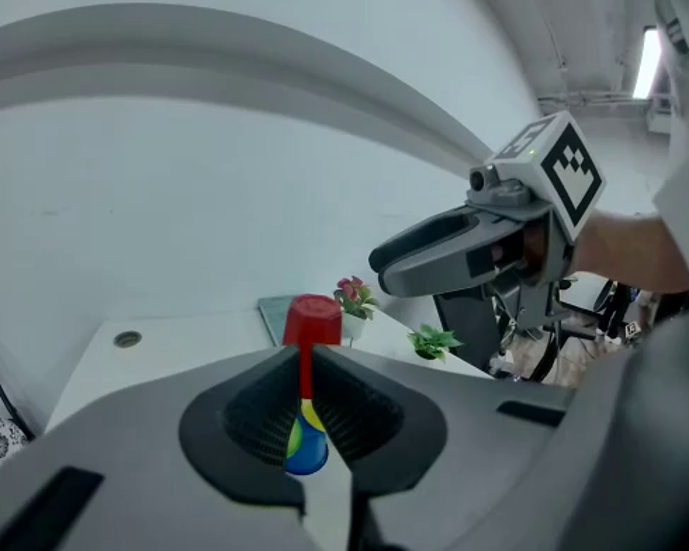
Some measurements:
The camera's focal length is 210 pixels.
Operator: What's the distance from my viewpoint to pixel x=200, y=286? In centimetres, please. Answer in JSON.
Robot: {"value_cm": 48}
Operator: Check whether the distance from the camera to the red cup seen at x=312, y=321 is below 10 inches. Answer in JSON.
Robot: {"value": true}
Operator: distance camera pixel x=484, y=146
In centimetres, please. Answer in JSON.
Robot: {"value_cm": 92}
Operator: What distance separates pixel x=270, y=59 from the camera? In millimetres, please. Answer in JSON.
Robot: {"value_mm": 358}
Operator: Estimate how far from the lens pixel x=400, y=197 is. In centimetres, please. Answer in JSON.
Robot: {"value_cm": 82}
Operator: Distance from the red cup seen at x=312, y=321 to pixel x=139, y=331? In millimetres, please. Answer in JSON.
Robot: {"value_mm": 511}
